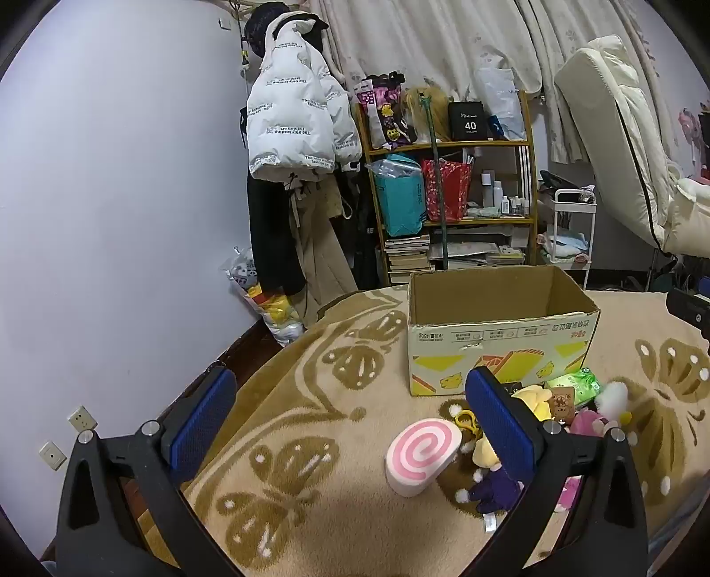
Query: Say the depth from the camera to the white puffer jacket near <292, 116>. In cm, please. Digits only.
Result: 70.3
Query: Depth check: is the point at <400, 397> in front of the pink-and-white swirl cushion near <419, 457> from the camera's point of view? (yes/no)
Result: no
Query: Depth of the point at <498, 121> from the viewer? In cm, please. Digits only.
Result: 82.0
